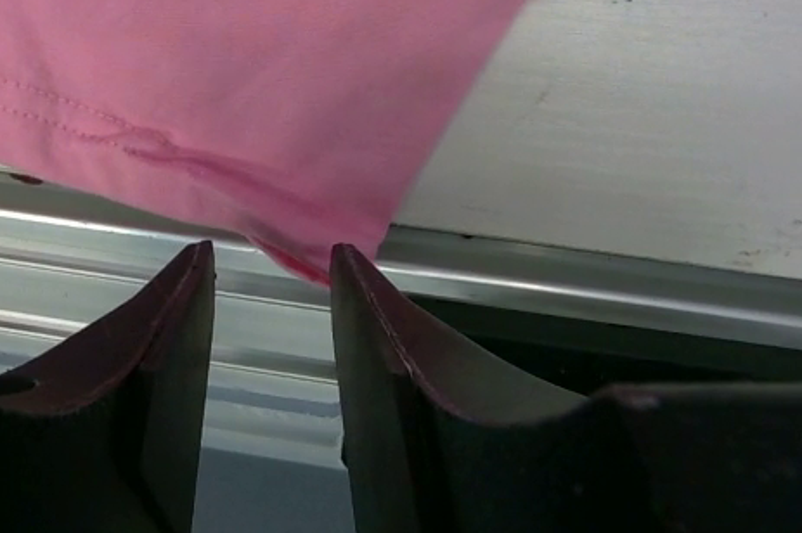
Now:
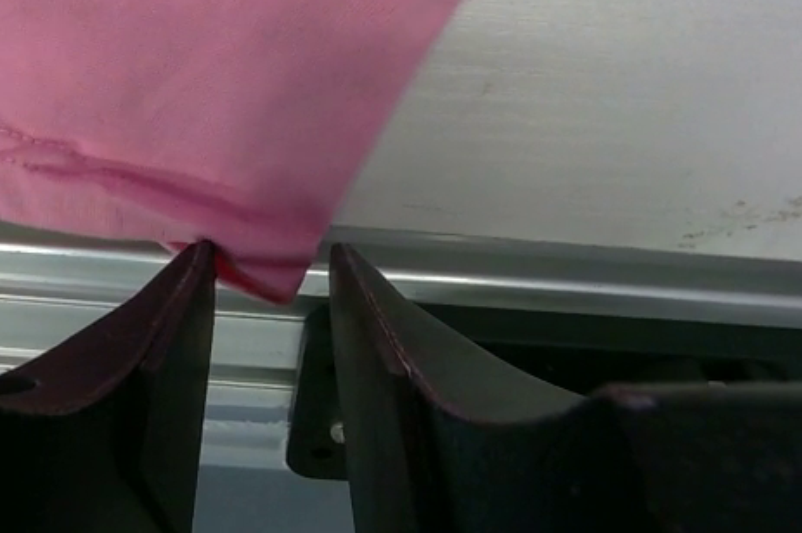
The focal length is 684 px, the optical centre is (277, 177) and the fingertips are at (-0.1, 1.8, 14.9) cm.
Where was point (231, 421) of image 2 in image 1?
[294, 414]
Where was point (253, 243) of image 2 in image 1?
[318, 236]
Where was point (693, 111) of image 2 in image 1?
[744, 127]
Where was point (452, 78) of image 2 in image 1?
[510, 86]
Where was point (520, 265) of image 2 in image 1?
[574, 274]
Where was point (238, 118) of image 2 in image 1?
[311, 116]
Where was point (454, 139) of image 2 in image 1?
[511, 144]
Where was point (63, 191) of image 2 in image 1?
[155, 175]
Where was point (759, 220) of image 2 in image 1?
out of view
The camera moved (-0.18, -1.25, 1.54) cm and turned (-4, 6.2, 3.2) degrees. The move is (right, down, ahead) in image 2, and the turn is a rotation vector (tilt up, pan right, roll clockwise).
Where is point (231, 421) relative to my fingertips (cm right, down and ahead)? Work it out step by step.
Match in image 1: (294, 414)
Lens distortion: small
With the camera's turn undone = (294, 414) rotated by (4, -6.2, -3.2) degrees = (232, 363)
Disparity in y = 363 − 421 = -58 px
Pixels from centre = 363 − 177 = 186 px
Depth = (focal length × move down − pixels from centre × move ahead) ÷ disparity = (684 × (-1.25) − 186 × 1.54) ÷ (-58) = (-855 − 286.44) ÷ (-58) = -1141.44 ÷ (-58) = 19.7 cm
Right of the camera = (x − centre x) × depth ÷ focal length = (231 − 277) × 19.7 ÷ 684 = -1.3 cm
Down from the camera = (y − centre y) × depth ÷ focal length = (421 − 177) × 19.7 ÷ 684 = 7.0 cm
Offset = (right, down, depth) − fingertips = (-1.3, 7.0, 19.7) − (-0.1, 1.8, 14.9) = (-1.2, 5.2, 4.8) cm
Would closing now pinch that exact spot? no
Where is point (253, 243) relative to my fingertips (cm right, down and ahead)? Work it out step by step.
Match in image 1: (318, 236)
Lens distortion: small
With the camera's turn undone = (318, 236) rotated by (4, -6.2, -3.2) degrees = (246, 188)
Disparity in y = 188 − 243 = -55 px
Pixels from centre = 188 − 177 = 11 px
Depth = (focal length × move down − pixels from centre × move ahead) ÷ disparity = (684 × (-1.25) − 11 × 1.54) ÷ (-55) = (-855 − 16.94) ÷ (-55) = -871.94 ÷ (-55) = 15.9 cm
Right of the camera = (x − centre x) × depth ÷ focal length = (253 − 277) × 15.9 ÷ 684 = -0.6 cm
Down from the camera = (y − centre y) × depth ÷ focal length = (243 − 177) × 15.9 ÷ 684 = 1.5 cm
Offset = (right, down, depth) − fingertips = (-0.6, 1.5, 15.9) − (-0.1, 1.8, 14.9) = (-0.5, -0.3, 1.0) cm
Would closing now pinch that exact spot? maybe
